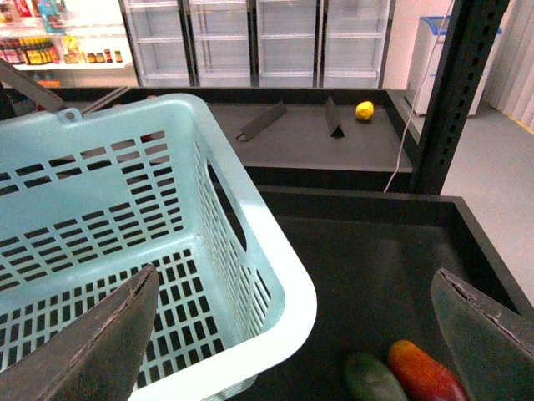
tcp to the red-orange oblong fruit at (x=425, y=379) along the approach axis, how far Close to 0.180 m.
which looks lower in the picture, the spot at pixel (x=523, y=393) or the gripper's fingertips The spot at pixel (x=523, y=393) is lower in the picture.
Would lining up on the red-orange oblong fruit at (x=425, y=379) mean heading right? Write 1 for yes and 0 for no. 1
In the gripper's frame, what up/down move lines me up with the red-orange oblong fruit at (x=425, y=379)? It's 0.339 m down in the gripper's frame.
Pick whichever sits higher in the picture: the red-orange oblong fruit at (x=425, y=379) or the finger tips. The finger tips are higher in the picture.
